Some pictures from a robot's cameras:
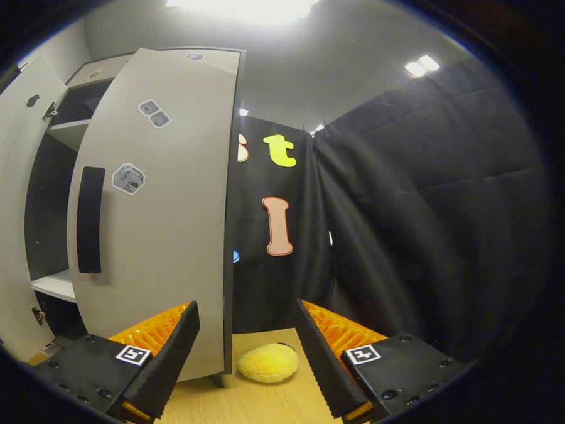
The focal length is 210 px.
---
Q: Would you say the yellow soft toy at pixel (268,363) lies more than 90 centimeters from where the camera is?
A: no
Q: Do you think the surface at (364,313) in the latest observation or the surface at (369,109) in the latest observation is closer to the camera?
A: surface at (364,313) in the latest observation
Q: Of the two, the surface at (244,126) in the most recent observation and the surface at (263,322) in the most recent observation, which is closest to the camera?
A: surface at (263,322) in the most recent observation
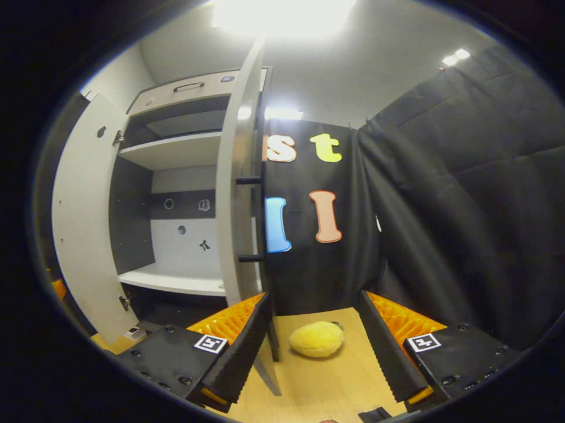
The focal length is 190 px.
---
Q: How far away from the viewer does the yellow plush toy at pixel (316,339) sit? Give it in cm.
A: 46.1
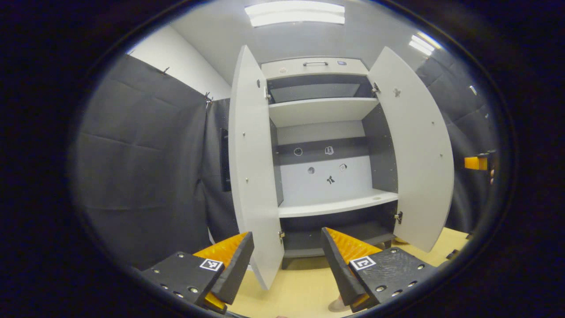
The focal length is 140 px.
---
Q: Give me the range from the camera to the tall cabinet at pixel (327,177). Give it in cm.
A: 75.3
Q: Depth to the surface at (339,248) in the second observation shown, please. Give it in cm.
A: 96.3
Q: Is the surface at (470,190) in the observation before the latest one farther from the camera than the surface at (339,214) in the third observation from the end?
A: no
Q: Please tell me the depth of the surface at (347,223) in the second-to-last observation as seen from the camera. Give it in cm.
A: 100.0
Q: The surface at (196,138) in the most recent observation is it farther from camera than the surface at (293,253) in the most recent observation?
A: yes
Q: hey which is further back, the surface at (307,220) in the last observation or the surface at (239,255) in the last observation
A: surface at (307,220) in the last observation
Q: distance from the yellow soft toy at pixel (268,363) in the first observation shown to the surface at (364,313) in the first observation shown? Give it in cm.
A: 55.7
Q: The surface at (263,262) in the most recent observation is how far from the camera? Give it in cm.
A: 24.5
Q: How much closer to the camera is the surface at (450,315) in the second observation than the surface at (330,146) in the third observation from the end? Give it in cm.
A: 73.5
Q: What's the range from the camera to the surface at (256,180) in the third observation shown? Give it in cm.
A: 31.3
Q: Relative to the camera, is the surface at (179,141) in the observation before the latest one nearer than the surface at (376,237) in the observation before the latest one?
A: yes
